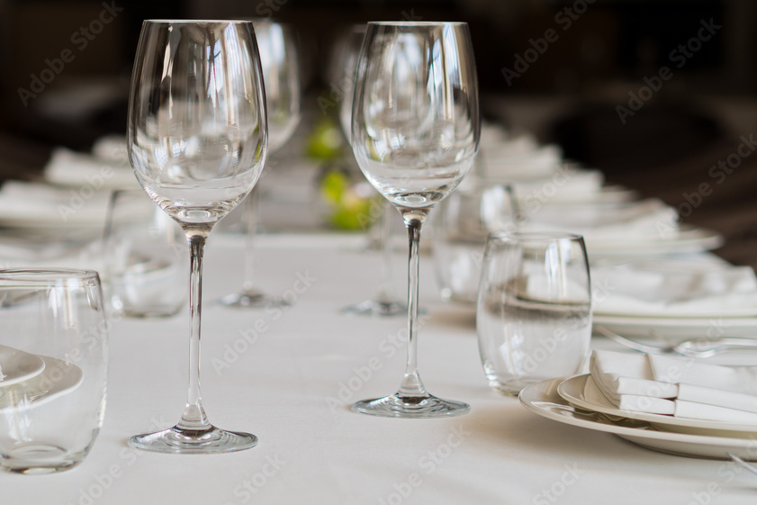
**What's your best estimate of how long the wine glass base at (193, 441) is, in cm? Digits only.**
6.9

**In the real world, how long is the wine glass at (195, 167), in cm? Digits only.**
23.2

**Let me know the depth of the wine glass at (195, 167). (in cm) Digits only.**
96.0

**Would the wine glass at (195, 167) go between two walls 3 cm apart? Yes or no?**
No.

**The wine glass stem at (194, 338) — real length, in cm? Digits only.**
10.7

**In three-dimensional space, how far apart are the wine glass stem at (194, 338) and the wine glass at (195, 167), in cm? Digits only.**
9.4

